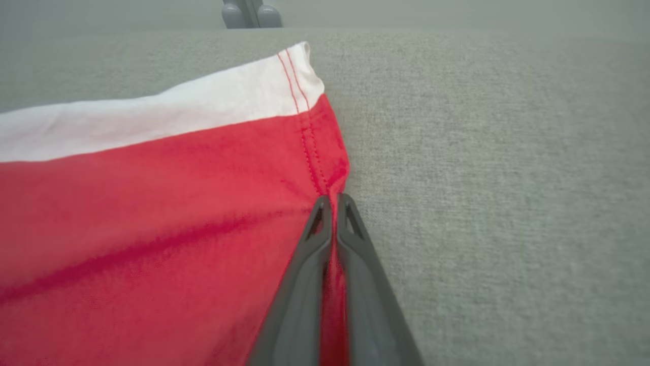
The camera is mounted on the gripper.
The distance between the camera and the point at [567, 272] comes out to 87 millimeters.
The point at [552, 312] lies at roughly 81 millimeters from the camera.
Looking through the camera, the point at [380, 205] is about 101 millimeters away.
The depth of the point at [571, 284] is 85 millimeters.
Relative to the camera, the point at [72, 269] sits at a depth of 94 millimeters.
